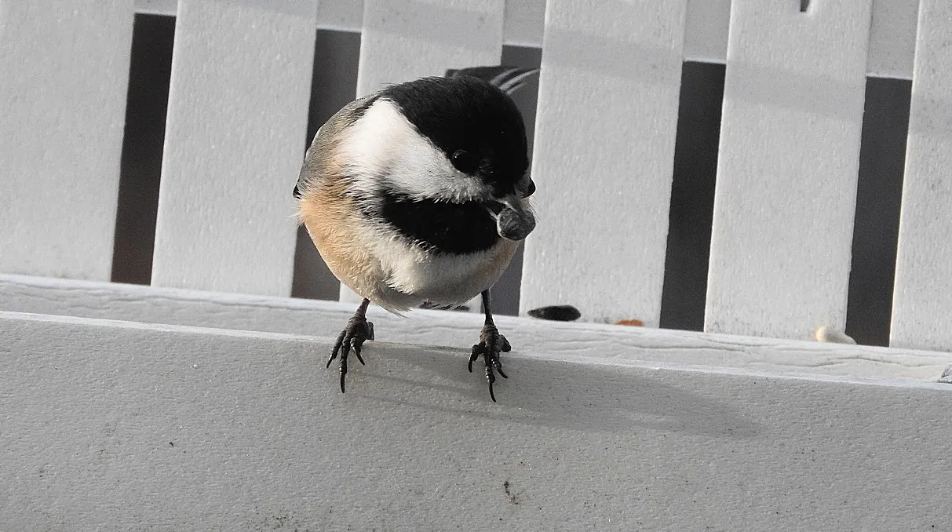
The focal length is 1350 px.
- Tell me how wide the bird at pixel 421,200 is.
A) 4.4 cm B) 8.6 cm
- A) 4.4 cm
